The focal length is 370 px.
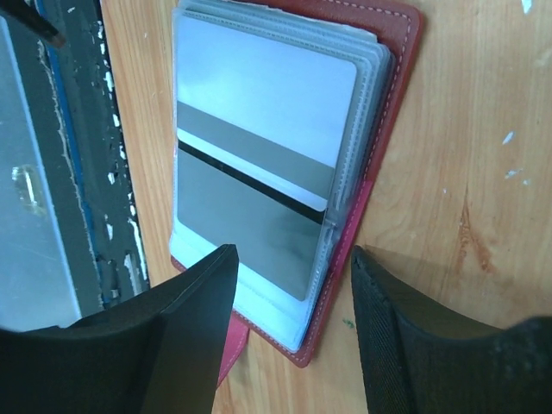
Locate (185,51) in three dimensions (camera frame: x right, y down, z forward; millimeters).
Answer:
(-38, -65, 158)

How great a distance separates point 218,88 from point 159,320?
10.5cm

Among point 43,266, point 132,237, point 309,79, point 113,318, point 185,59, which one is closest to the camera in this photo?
point 113,318

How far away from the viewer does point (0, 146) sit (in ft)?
1.20

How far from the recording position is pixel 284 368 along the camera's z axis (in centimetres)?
19.7

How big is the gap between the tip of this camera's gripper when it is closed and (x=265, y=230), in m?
0.02

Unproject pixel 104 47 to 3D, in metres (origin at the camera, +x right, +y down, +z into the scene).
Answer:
(-0.100, -0.094, 0.225)

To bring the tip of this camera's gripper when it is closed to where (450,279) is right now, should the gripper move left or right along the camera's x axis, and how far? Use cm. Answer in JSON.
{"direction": "right", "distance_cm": 5.6}

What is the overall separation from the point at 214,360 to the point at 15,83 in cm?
30.3

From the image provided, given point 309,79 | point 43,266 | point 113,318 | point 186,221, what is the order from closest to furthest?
1. point 113,318
2. point 309,79
3. point 186,221
4. point 43,266

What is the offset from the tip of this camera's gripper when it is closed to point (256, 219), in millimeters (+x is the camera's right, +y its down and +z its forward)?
(-14, -13, 13)

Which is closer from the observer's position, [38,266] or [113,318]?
[113,318]

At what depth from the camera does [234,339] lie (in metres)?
0.21

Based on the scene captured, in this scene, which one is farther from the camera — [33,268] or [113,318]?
[33,268]

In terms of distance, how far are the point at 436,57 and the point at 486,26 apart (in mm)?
16

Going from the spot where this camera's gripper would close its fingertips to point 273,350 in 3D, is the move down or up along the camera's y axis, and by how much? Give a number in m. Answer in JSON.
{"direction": "down", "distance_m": 0.058}

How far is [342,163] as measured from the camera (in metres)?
0.13

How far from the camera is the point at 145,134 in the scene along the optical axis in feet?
0.72

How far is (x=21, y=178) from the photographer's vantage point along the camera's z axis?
0.35 meters

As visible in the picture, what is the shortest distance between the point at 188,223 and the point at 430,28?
0.467 ft

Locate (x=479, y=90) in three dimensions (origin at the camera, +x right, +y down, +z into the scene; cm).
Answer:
(6.1, -3.5, 10.6)

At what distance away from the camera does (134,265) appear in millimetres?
272

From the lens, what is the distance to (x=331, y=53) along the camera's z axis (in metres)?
0.12

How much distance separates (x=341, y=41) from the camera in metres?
0.12

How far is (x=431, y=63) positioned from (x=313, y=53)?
38 millimetres

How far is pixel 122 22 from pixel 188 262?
0.443ft

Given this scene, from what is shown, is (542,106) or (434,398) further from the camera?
(542,106)
